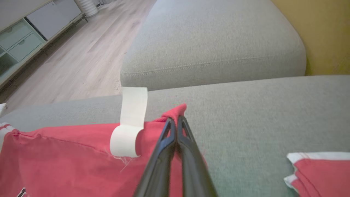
Input: What's the camera depth reading for the white label strip at pixel (131,121)?
Options: 0.05 m | 0.11 m
Output: 0.11 m
Input: Depth comparison between the surface at (272,114) and the surface at (210,74): which is farther?
Options: the surface at (272,114) | the surface at (210,74)
Output: the surface at (210,74)
Input: Tell me: the surface at (201,72) or the surface at (239,161), which is nearer the camera?
Options: the surface at (201,72) | the surface at (239,161)
Output: the surface at (239,161)
Input: what's the real distance the white label strip at pixel (131,121) to the surface at (118,71)
Options: 2.40 m | 1.10 m
Output: 1.10 m
Input: How far is the surface at (210,74) located from the surface at (239,161)?
Options: 0.14 m | 0.25 m
Output: 0.25 m
Input: Estimate the camera's range to the surface at (318,165).
Options: 0.12 m | 0.24 m
Output: 0.12 m
Input: does the camera sit more than 0.78 m from the surface at (247,12)
Options: No | Yes
Output: No
Input: Along the viewing direction, how far away is the surface at (118,71)?
Options: 9.52 m | 2.23 m | 4.61 m | 1.08 m
Output: 1.08 m
